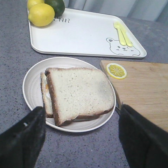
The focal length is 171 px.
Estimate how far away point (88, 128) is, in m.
0.317
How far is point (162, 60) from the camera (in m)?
0.589
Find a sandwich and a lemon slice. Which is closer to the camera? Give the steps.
Sandwich: at (74, 96), depth ≈ 32.1 cm
Lemon slice: at (116, 70), depth ≈ 45.4 cm
Compare the depths: 32.1 < 45.4
Closer: sandwich
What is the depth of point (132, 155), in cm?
9.3
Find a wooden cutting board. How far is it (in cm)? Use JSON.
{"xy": [151, 91], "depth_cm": 44.0}
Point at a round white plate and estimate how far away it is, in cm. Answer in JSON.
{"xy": [31, 87], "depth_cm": 35.5}
